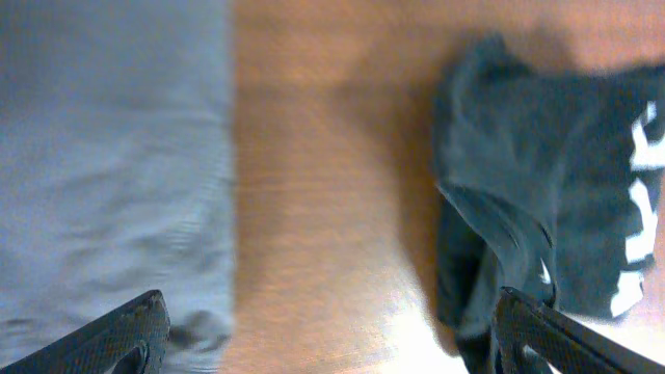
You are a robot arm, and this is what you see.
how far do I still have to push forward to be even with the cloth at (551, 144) 15.0 cm.
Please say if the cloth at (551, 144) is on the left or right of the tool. Right.
